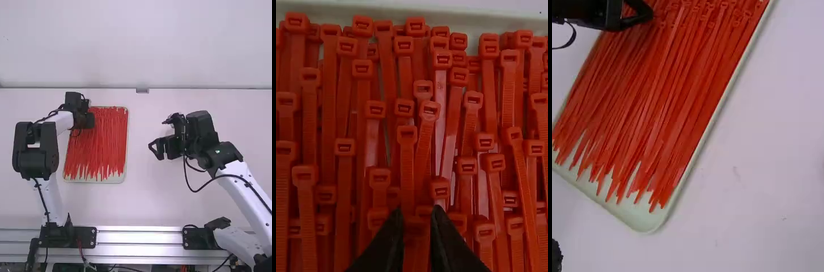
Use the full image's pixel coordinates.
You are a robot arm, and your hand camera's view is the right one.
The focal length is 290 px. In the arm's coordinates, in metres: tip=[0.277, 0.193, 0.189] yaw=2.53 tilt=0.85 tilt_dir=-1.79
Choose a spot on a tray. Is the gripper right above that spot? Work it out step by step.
Tray: at (643, 220)
Where the gripper would land: (785, 243)
Offset right in the image ≈ -0.169 m
Offset up in the image ≈ 0.029 m
Image right, in the arm's axes = (cos(yaw), sin(yaw)) = (cos(2.53), sin(2.53)) = (-0.819, 0.574)
Image up, in the arm's axes = (-sin(yaw), cos(yaw)) = (-0.574, -0.819)
Move = offset right * image right + offset up * image up = -0.169 * (-0.819, 0.574) + 0.029 * (-0.574, -0.819) = (0.122, -0.121) m
Target = tip + move = (0.277, 0.193) + (0.122, -0.121) = (0.399, 0.072) m
Length of the move = sqrt(0.122^2 + (-0.121)^2) = 0.172 m
Lined up (within 0.02 m)? 0.172 >= 0.02, so no
